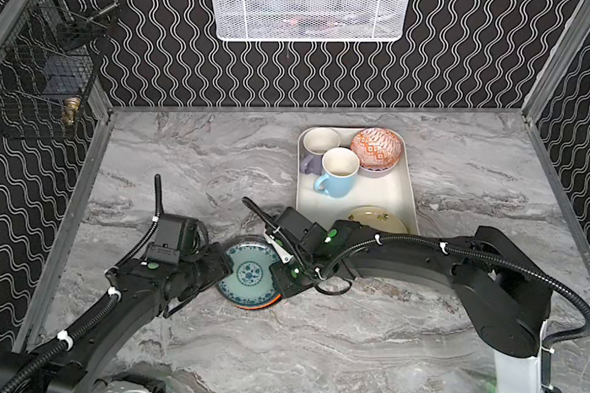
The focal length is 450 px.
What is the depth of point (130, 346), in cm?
84.4
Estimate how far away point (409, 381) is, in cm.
80.8
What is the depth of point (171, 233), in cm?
69.6
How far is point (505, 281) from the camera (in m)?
0.538
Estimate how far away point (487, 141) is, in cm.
116.4
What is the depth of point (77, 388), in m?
0.420
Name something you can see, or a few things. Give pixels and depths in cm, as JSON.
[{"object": "lavender mug", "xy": [317, 141], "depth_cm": 107.8}, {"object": "orange patterned bowl", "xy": [376, 148], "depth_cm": 108.6}, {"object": "black wire basket", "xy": [33, 81], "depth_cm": 94.8}]
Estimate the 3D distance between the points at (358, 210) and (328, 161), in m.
0.128
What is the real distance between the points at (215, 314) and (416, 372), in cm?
39.3
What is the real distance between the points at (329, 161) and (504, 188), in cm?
43.3
